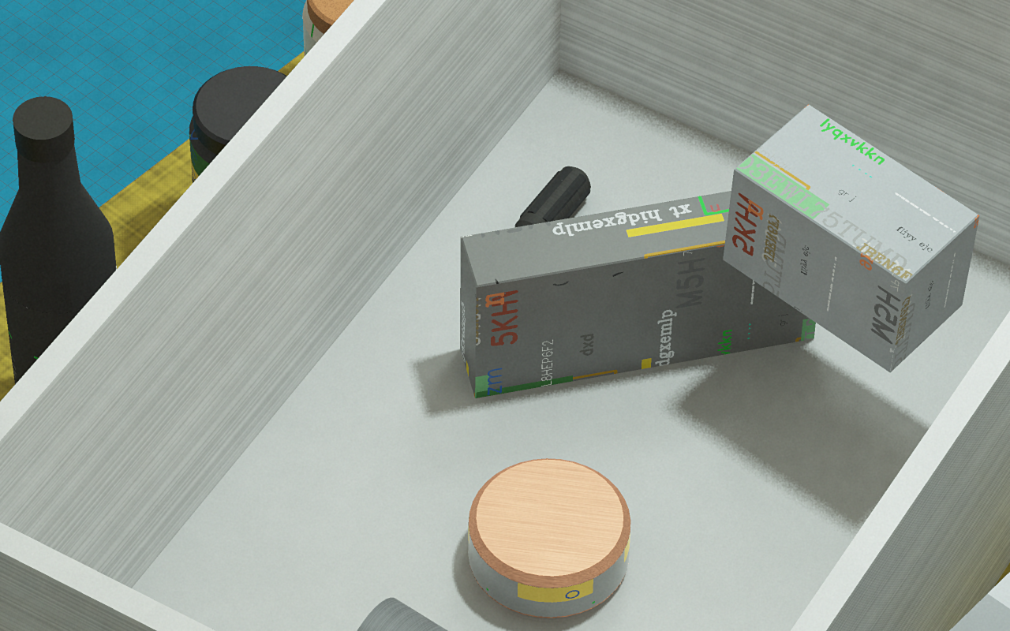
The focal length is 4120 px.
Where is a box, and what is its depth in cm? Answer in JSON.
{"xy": [849, 237], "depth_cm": 210.6}
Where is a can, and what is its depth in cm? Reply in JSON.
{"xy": [548, 538], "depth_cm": 214.4}
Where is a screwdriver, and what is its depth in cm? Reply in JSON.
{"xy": [558, 198], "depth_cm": 231.9}
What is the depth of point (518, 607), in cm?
214.7
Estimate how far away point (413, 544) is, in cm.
218.4
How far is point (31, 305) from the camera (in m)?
2.138
